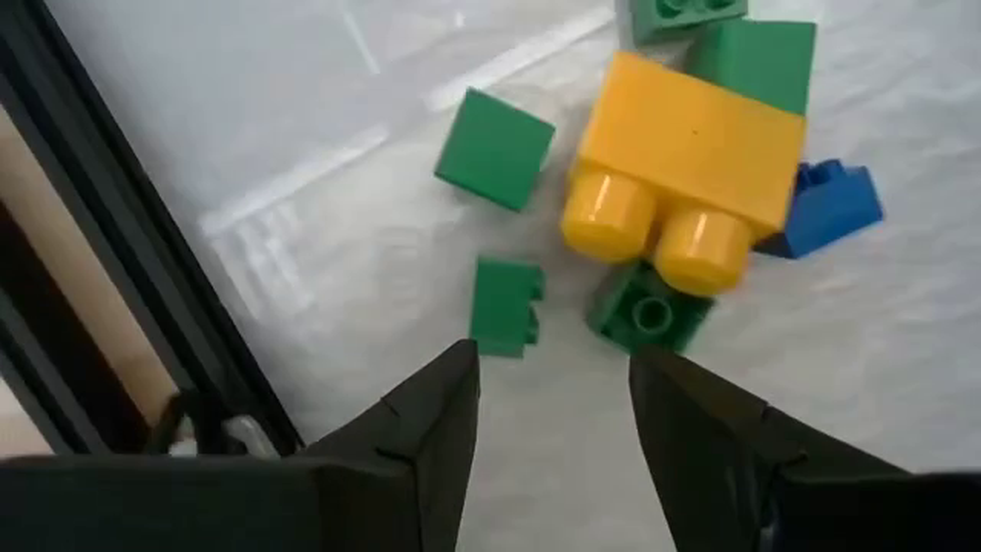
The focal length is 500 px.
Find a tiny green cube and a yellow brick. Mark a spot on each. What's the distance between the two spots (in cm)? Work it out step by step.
Tiny green cube: at (506, 304), depth ≈ 16.3 cm
Yellow brick: at (692, 146), depth ≈ 14.7 cm
Gap across the image ≈ 7.3 cm
Depth gap = 16.3 - 14.7 = 1.6 cm
Distance = √(gap across the image² + depth gap²) = √(7.3² + 1.6²) = 7.5 cm
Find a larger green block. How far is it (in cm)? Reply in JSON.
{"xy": [750, 62], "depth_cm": 15.2}
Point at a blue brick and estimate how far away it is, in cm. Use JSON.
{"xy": [830, 207], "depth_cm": 15.8}
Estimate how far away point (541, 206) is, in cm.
19.0
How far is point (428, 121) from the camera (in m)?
0.185
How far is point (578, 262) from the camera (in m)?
0.193
